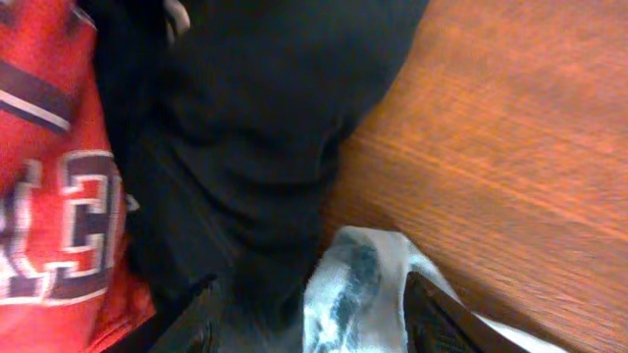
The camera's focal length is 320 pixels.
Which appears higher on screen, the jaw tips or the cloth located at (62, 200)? the cloth located at (62, 200)
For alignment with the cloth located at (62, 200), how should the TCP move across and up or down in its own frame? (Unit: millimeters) 74 to the left, 25 up
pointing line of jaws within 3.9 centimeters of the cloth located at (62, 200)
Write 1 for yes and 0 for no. 0
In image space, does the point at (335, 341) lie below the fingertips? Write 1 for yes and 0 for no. 1
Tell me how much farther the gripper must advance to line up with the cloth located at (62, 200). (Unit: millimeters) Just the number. 10
